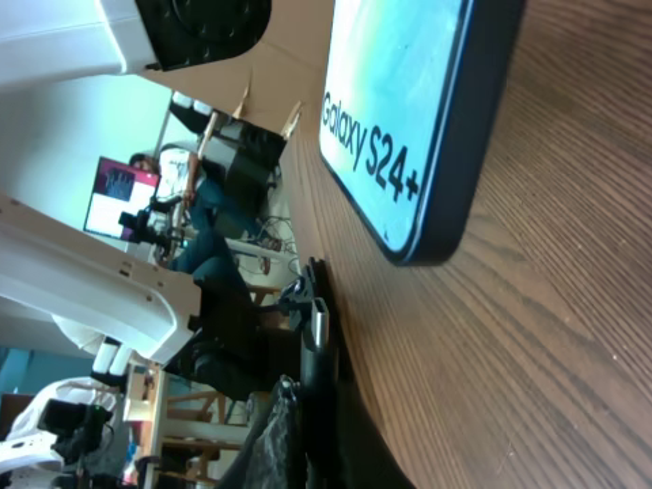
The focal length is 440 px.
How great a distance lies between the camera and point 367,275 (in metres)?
0.453

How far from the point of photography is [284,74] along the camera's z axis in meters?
0.806

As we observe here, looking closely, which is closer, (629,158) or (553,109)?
(629,158)

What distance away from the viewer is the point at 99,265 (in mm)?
340

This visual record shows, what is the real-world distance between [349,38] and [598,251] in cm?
21.0

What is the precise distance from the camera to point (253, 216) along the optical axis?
3701mm

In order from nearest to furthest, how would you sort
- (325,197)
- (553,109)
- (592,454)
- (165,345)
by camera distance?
(592,454), (553,109), (165,345), (325,197)

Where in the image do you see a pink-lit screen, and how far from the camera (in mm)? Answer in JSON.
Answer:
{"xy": [121, 190], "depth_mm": 2886}

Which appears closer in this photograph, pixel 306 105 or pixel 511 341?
pixel 511 341

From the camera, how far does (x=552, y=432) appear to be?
23.4 centimetres

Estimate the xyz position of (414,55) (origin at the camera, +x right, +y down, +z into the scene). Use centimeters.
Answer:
(1.2, -2.6, 6.0)

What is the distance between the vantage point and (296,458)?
6.2 centimetres

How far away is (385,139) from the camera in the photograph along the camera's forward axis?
70 mm

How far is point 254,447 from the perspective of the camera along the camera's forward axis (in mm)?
65

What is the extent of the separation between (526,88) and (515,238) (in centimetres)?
11.6

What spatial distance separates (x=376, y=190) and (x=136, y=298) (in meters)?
0.323

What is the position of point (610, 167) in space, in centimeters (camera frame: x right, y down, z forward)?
(16.1, -4.3, 24.5)

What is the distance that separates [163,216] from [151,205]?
0.453 feet
